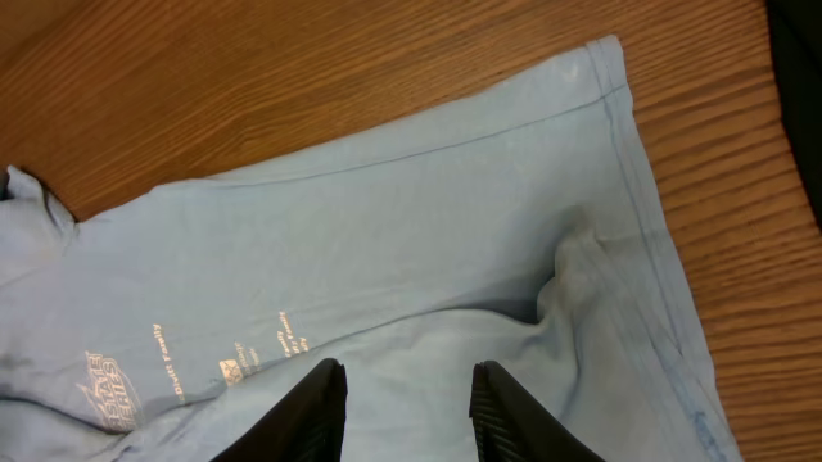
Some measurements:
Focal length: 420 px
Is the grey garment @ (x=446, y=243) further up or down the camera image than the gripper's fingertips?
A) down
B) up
B) up
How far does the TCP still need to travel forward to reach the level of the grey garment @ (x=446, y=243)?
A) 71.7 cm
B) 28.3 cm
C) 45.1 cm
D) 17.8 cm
D) 17.8 cm
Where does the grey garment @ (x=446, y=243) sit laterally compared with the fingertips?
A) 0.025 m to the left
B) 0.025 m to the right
B) 0.025 m to the right
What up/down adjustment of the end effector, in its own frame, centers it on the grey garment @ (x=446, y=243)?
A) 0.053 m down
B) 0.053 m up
A) 0.053 m down
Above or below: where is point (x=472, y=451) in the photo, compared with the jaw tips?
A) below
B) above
A) below
